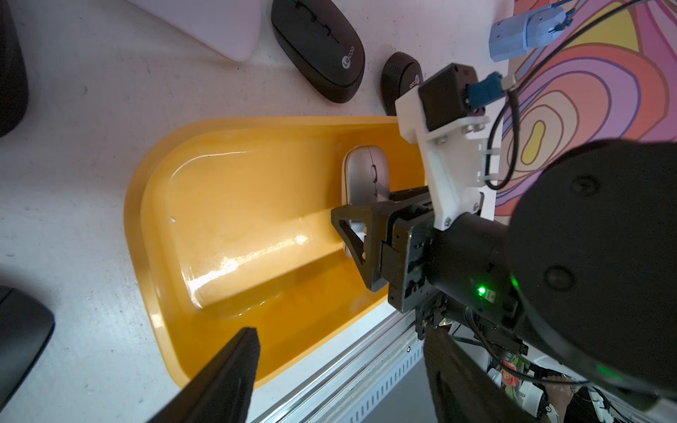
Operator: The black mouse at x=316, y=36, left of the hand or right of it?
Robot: Left
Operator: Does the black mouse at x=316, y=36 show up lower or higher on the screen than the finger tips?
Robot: Higher
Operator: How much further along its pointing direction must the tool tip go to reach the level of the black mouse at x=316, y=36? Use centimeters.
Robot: 16.6 cm
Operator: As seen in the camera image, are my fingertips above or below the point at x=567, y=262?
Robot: Below
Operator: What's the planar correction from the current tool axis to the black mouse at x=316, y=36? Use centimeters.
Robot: 1.8 cm left, then 11.8 cm up
